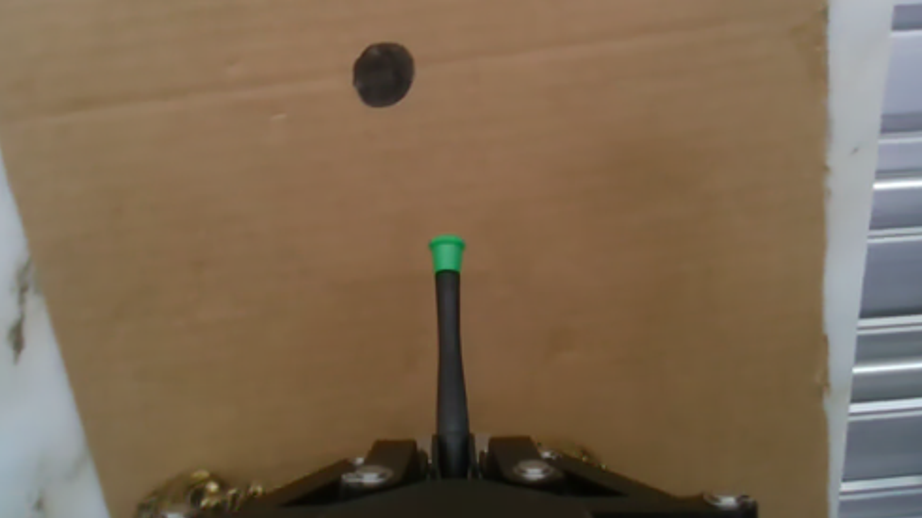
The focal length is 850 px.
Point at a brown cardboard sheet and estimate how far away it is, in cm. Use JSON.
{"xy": [598, 140], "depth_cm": 30.7}
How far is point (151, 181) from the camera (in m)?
0.301
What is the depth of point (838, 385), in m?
0.352
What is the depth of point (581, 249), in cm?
31.9
